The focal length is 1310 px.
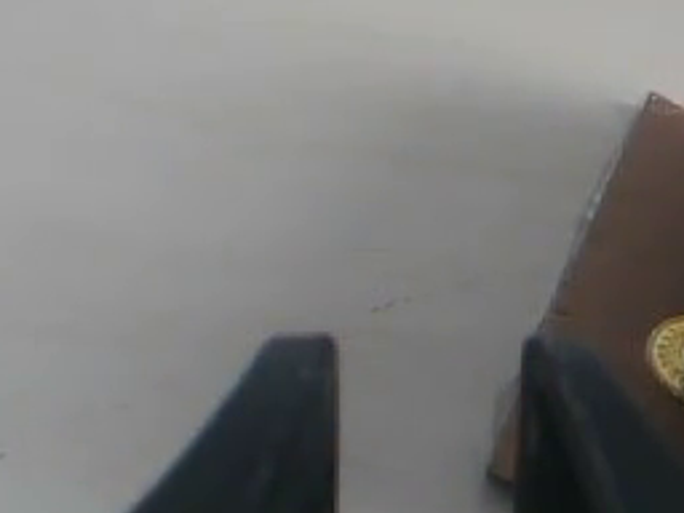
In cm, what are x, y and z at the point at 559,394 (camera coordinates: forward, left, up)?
(10.9, -1.8, -1.1)

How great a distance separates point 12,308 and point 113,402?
0.150ft

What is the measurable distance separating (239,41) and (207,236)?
10.8 centimetres

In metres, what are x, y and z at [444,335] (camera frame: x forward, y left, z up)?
(0.383, -0.030, -0.022)

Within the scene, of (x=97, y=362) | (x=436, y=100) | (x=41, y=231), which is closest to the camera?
(x=97, y=362)

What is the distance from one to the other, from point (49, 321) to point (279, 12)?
178 millimetres

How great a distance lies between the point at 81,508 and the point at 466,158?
177 millimetres

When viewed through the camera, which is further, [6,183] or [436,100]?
[436,100]

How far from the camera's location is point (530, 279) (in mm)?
403

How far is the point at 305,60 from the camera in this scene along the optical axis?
1.579 feet

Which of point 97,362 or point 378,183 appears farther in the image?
point 378,183

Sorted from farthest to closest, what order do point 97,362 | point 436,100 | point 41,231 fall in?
point 436,100
point 41,231
point 97,362

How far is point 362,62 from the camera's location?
48.3 cm

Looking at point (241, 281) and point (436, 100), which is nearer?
point (241, 281)

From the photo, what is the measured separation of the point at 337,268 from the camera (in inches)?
15.77

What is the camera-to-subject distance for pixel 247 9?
1.655ft

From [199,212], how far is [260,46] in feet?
0.312

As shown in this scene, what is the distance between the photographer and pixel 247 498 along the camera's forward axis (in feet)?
0.298

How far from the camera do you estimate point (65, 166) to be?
42.7cm

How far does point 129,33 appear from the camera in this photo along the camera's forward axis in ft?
1.595

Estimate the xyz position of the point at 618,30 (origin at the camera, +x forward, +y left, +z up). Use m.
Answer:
(0.514, -0.111, 0.090)

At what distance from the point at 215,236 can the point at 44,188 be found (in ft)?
0.188

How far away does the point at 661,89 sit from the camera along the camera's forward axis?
1.590ft
